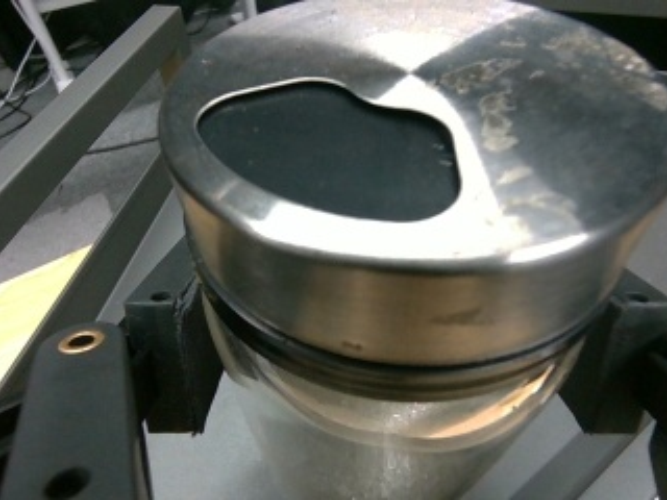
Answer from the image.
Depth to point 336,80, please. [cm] 6.8 cm, roughly.
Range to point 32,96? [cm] The camera is 195.9 cm from point 32,96.
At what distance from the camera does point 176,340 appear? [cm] Close to 7.8 cm.
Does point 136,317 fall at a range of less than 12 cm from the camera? Yes.
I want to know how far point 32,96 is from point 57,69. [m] ~0.164 m
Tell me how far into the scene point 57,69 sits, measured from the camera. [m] Around 2.004 m.
